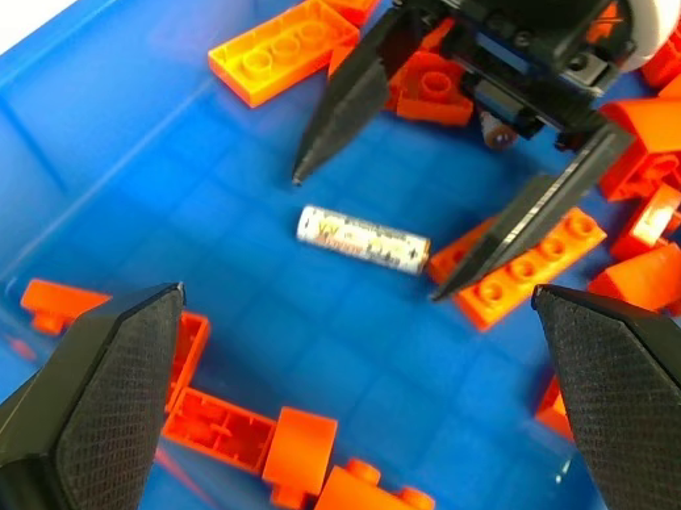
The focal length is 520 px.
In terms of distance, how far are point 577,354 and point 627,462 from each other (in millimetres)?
19

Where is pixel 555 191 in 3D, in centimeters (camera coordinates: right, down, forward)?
(6.5, -1.9, 16.2)

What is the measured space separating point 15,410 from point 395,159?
18.0 cm

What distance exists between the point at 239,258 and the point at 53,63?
0.291ft

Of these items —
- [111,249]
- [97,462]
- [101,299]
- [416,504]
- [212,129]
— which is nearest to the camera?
[97,462]

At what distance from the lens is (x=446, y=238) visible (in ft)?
0.665

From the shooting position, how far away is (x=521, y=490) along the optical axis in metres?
0.162

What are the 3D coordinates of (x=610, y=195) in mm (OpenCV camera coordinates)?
(106, -24, 210)

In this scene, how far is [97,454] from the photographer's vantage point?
6.3 cm

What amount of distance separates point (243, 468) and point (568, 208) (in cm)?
12.5

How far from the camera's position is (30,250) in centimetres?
18.6

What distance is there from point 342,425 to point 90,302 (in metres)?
0.091

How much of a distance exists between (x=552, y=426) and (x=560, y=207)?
70mm

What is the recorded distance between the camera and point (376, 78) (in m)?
0.192

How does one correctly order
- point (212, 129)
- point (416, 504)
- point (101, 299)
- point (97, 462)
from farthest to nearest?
point (212, 129)
point (101, 299)
point (416, 504)
point (97, 462)

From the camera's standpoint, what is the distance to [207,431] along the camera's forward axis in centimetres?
15.3

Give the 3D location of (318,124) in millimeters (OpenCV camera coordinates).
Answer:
(-8, -47, 188)

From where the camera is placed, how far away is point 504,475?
163 millimetres

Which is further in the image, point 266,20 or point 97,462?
point 266,20

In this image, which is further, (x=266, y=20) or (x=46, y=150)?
(x=266, y=20)

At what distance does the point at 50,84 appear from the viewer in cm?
16.4

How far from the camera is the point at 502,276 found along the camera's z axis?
0.182 metres
